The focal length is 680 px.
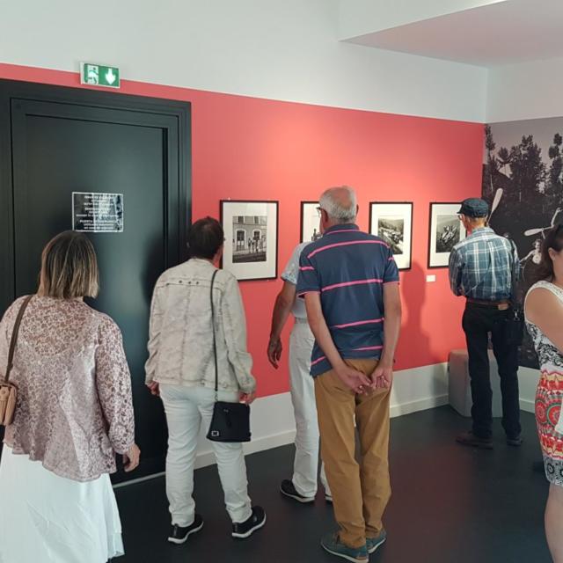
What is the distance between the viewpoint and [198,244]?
3525 mm

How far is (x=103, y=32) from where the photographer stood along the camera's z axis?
390 centimetres

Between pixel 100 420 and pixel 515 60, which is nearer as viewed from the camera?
pixel 100 420

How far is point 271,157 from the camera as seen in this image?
484 centimetres

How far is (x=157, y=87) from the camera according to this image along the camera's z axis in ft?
13.7

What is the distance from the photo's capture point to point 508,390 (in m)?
5.18

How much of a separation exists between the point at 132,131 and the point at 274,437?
2.43 m

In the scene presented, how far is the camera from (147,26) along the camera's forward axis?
4.08m

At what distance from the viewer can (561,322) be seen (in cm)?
279

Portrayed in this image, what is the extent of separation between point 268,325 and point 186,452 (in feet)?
5.00

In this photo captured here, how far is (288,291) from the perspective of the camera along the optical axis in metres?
3.91

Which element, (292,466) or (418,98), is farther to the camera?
(418,98)

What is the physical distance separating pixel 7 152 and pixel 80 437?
71.4 inches

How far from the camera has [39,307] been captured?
258 centimetres

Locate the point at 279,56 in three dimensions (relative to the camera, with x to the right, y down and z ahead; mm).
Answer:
(-15, -1578, 4770)

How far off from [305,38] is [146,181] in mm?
1663

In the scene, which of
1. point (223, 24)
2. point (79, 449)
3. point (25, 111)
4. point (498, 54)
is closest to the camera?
point (79, 449)

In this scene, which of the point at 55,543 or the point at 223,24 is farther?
the point at 223,24

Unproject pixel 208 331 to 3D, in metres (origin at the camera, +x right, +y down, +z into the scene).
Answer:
(-0.37, 0.25, 3.46)

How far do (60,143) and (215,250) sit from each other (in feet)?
3.76

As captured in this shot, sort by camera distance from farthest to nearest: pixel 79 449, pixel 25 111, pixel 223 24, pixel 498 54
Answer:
pixel 498 54 → pixel 223 24 → pixel 25 111 → pixel 79 449

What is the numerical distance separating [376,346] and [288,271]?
0.78 metres

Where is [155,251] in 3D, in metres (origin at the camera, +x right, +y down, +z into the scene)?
(-0.81, -0.19, 4.34)
